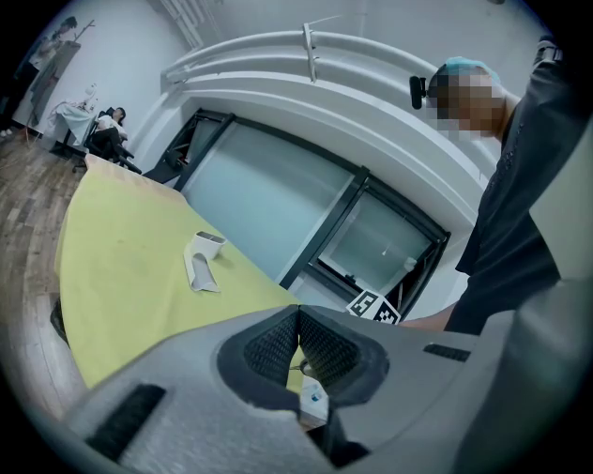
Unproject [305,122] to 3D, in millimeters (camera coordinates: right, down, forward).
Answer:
(70, -907, 935)

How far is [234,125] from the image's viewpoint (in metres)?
1.415

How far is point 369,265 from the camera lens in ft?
3.954

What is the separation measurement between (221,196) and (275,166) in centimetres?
63.3

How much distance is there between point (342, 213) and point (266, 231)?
2.147 feet

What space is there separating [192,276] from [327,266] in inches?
44.74

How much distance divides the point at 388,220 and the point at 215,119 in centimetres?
241.7

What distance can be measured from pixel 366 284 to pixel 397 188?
89.6cm

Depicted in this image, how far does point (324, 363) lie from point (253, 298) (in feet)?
1.623

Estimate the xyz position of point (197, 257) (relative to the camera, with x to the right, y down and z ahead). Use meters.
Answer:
(-0.361, 0.077, 0.454)

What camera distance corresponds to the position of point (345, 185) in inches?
43.98

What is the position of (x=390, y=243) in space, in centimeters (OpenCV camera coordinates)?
(84.5, 6.1, 113.3)

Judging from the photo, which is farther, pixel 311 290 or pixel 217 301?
pixel 311 290

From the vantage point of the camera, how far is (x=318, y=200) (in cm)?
114.9

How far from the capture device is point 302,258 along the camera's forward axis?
103.3 centimetres

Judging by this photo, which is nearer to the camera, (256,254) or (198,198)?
(256,254)

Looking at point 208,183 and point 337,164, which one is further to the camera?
point 208,183

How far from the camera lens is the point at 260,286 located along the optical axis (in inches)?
24.50

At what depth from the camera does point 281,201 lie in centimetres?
120.8

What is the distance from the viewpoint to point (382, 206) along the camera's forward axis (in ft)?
3.718

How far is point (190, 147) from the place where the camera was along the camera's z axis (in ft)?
5.766

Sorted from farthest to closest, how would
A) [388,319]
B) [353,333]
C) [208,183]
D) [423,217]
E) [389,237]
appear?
1. [208,183]
2. [389,237]
3. [423,217]
4. [388,319]
5. [353,333]

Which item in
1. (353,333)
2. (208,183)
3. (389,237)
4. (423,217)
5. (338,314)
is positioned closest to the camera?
(353,333)
